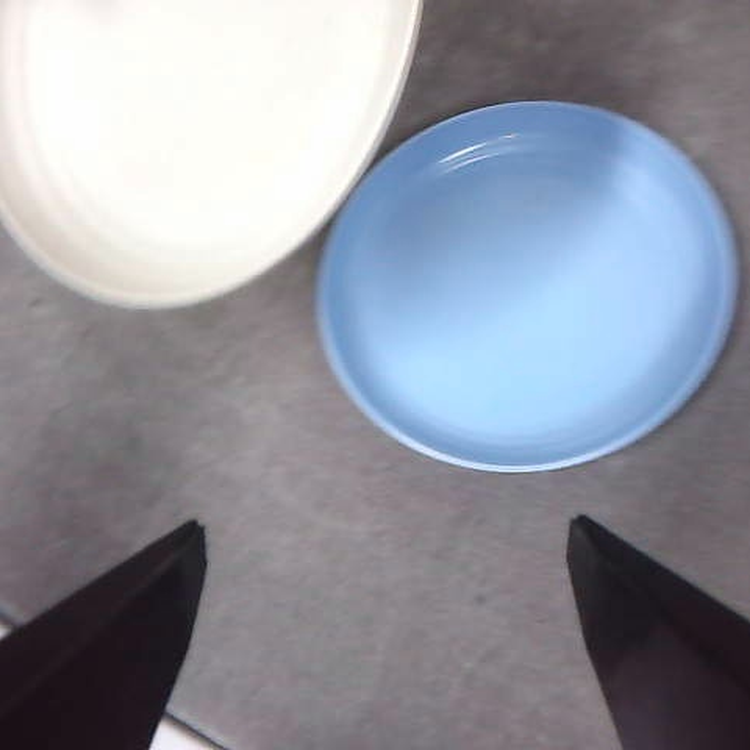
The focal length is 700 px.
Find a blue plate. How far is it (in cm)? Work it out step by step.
Location: (527, 285)
Edge pixels: (319, 286), (736, 286)
Apparent span = 736 - 319 = 417 px
True span ≈ 20.3 cm
Distance from the camera = focal length * true span / apparent span = 700 * 20.3 / 417 = 34.1 cm
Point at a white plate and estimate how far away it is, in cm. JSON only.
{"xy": [163, 144], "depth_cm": 29.1}
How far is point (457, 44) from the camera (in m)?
0.432
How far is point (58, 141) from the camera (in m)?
0.306
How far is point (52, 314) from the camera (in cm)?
42.4
